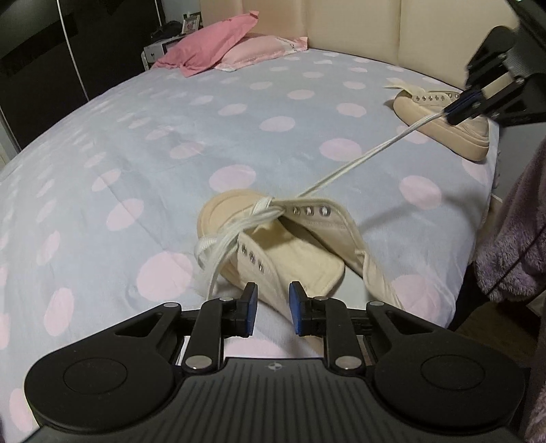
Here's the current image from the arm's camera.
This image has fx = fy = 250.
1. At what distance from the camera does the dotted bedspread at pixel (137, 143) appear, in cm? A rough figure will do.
53 centimetres
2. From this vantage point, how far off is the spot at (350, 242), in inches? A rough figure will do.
8 inches
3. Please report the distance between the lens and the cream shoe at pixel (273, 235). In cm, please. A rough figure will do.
25 centimetres
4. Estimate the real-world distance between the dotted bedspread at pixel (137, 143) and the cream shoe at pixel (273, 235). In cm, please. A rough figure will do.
48 centimetres
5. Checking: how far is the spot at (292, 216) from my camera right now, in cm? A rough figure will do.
24 centimetres
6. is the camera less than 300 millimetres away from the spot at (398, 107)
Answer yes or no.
no
